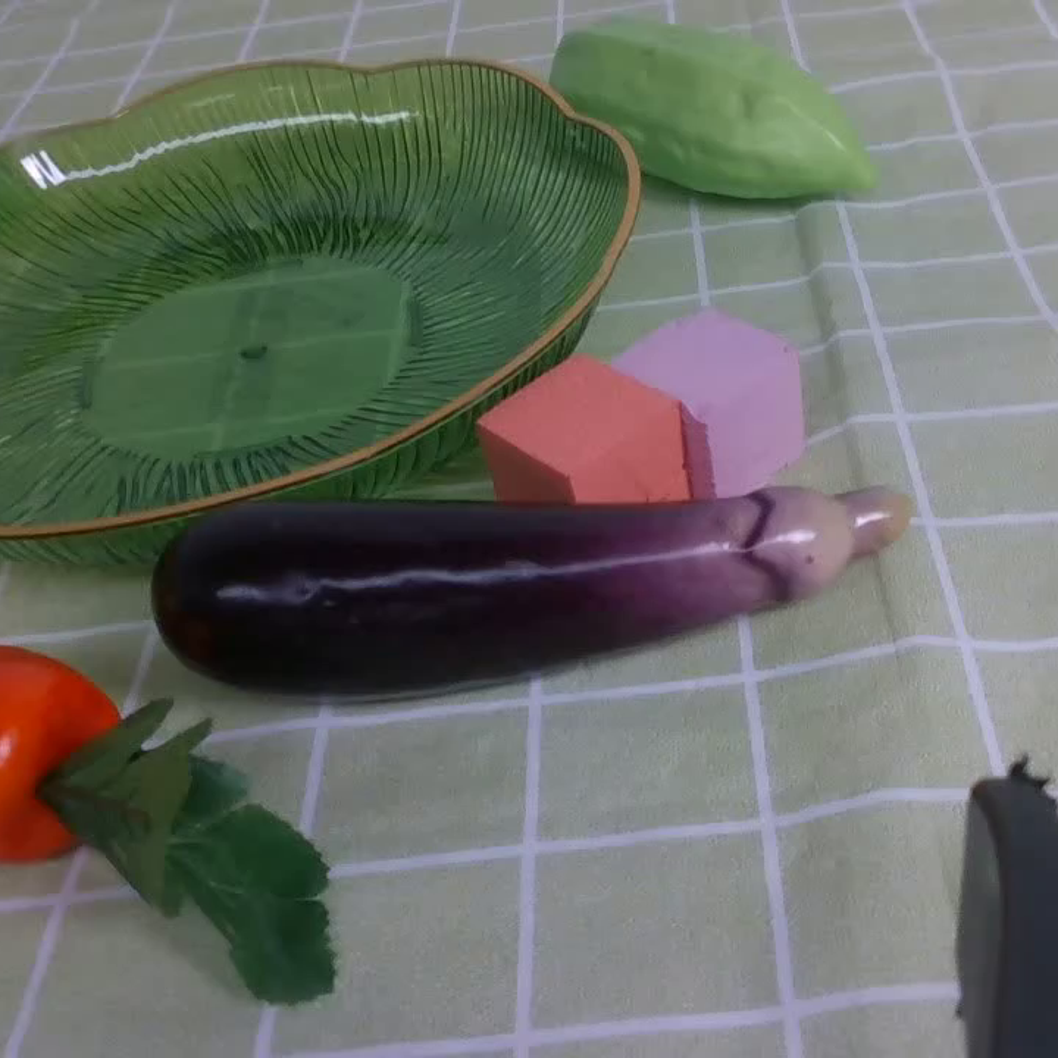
Input: Moving the pink block located at <706, 357> away from the photo's centre by pulling: which side is the puller on, right or left?
Output: Right
Input: In a top-to-bottom list of what's in the photo, would the gourd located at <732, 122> be placed after the orange block located at <582, 438>?
Output: No
